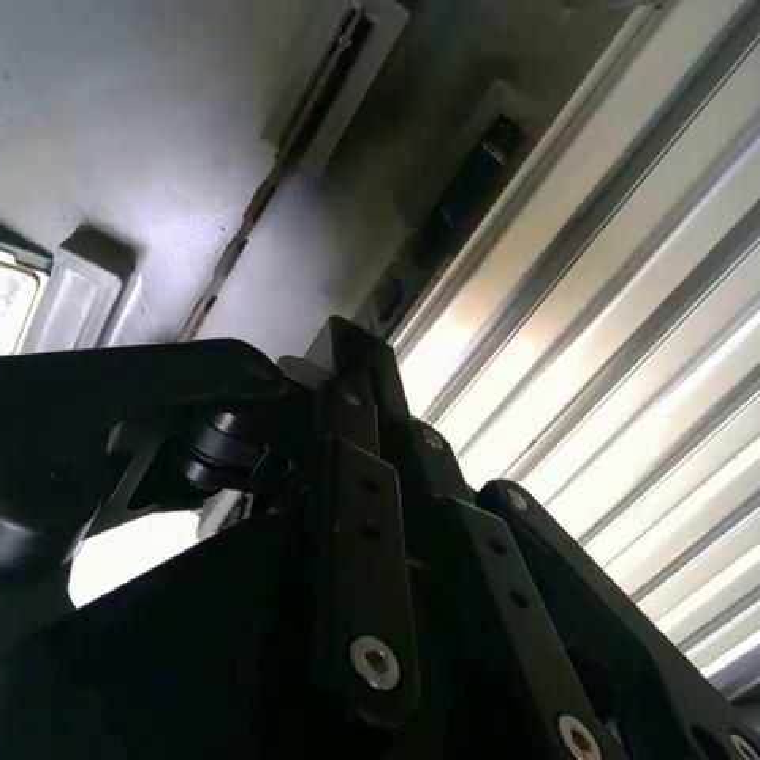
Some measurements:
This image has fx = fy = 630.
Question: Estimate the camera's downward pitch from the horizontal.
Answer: 60 degrees

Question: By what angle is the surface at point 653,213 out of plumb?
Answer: 89 degrees

